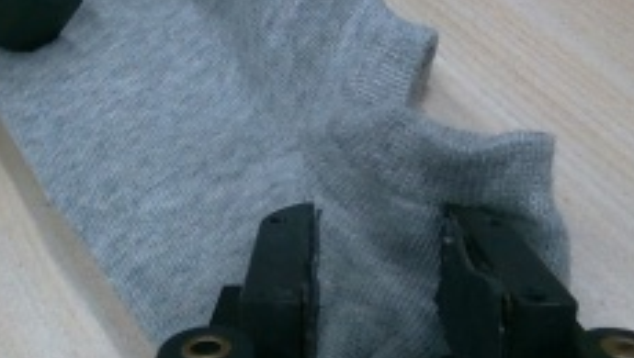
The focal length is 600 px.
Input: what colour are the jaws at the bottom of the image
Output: The jaws are black.
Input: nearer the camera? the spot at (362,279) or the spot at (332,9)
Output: The spot at (362,279) is the nearer one.
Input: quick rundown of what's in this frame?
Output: Grey knitted fabric that looks like a low-cut sock lies on a pale surface with a wood-grain look. Two dark gripper jaws reach in from the bottom edge, and another dark object is cut off at the top left corner.
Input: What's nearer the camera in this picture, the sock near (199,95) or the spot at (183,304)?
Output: It's the spot at (183,304).
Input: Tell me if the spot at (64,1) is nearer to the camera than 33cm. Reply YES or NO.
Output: YES
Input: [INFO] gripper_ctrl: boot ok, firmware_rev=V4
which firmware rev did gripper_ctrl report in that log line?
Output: It reported firmware rev V4.
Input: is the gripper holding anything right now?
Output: It doesn't look like it: the jaws are apart with knitted fabric between them, though I can't tell whether they're touching it.
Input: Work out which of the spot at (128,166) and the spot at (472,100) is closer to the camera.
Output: The spot at (128,166) sits closer.
